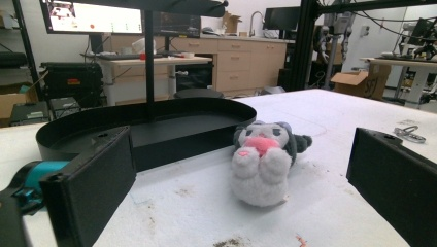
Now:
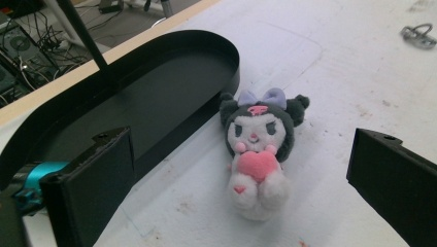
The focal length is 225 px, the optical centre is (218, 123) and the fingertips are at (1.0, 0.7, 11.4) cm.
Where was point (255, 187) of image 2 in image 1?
[258, 157]
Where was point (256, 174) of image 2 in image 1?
[260, 147]
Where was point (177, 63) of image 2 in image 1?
[204, 117]
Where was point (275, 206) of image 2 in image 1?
[275, 175]
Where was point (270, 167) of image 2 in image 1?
[274, 145]
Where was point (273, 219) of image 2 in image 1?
[270, 215]
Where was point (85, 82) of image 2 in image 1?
[127, 107]
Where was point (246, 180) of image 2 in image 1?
[250, 149]
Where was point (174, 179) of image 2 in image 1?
[180, 174]
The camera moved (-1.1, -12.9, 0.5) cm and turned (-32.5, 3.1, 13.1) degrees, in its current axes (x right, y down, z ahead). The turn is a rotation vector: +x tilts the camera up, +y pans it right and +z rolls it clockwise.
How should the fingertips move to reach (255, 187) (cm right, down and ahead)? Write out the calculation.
In image 1: (258, 157)
Lens distortion: small
Without the rotation = (258, 157) rotated by (32.5, -3.1, -13.1) degrees = (240, 15)
Disparity in y = 15 − 187 = -172 px
Pixels from centre = 15 − 123 = -108 px
Depth = (focal length × move down − pixels from centre × move ahead) ÷ disparity = (225 × (-12.9) − (-108) × 0.5) ÷ (-172) = (-2902.5 − (-54)) ÷ (-172) = -2848.5 ÷ (-172) = 16.6 cm
Right of the camera = (x − centre x) × depth ÷ focal length = (255 − 218) × 16.6 ÷ 225 = 2.7 cm
Down from the camera = (y − centre y) × depth ÷ focal length = (187 − 123) × 16.6 ÷ 225 = 4.7 cm
Offset = (right, down, depth) − fingertips = (2.7, 4.7, 16.6) − (1.0, 0.7, 11.4) = (1.7, 4.0, 5.2) cm
Between the fingers? no
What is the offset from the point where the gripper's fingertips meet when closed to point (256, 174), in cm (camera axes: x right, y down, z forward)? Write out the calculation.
In image 1: (260, 147)
Lens distortion: small
Without the rotation = (260, 147) rotated by (32.5, -3.1, -13.1) degrees = (240, 2)
Disparity in y = 2 − 174 = -172 px
Pixels from centre = 2 − 123 = -121 px
Depth = (focal length × move down − pixels from centre × move ahead) ÷ disparity = (225 × (-12.9) − (-121) × 0.5) ÷ (-172) = (-2902.5 − (-60.5)) ÷ (-172) = -2842 ÷ (-172) = 16.5 cm
Right of the camera = (x − centre x) × depth ÷ focal length = (256 − 218) × 16.5 ÷ 225 = 2.8 cm
Down from the camera = (y − centre y) × depth ÷ focal length = (174 − 123) × 16.5 ÷ 225 = 3.7 cm
Offset = (right, down, depth) − fingertips = (2.8, 3.7, 16.5) − (1.0, 0.7, 11.4) = (1.8, 3.0, 5.1) cm
Between the fingers? no
